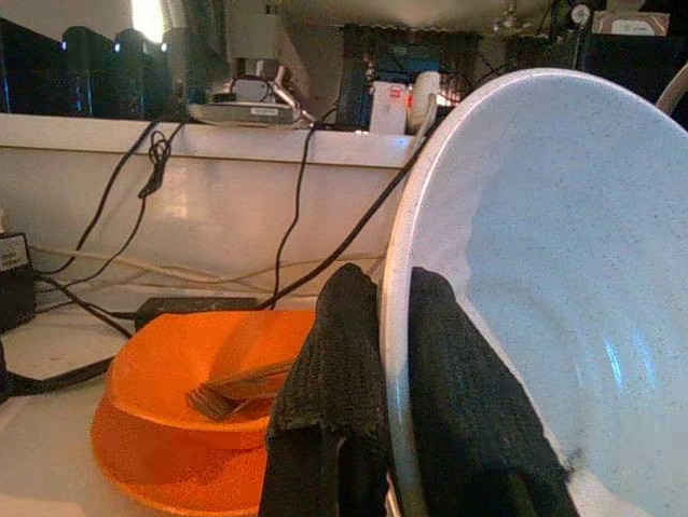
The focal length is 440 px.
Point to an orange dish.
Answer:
(188,421)

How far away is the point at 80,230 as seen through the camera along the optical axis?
1.759 feet

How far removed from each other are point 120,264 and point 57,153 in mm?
151

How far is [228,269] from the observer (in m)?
0.543

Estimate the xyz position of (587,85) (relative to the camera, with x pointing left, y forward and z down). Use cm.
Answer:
(-6.4, 11.4, -4.5)

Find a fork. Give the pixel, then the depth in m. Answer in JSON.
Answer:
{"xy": [243, 386], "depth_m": 0.364}

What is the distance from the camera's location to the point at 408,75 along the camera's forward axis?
0.534 meters

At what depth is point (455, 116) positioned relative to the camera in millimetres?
90

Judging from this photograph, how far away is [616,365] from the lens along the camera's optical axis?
0.151 m

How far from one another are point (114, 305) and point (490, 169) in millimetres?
524

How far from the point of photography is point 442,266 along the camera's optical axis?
0.130 m

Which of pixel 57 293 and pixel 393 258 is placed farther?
pixel 57 293

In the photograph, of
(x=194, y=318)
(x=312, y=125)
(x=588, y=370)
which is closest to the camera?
(x=588, y=370)

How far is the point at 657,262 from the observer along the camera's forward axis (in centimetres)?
14.9

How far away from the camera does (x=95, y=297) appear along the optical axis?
0.535 m

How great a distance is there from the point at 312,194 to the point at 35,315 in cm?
35.7

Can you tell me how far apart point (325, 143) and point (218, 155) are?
0.126 metres

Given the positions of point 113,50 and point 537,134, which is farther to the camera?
point 113,50

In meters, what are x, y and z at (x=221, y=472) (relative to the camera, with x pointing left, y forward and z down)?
(0.083, 0.294, 0.145)
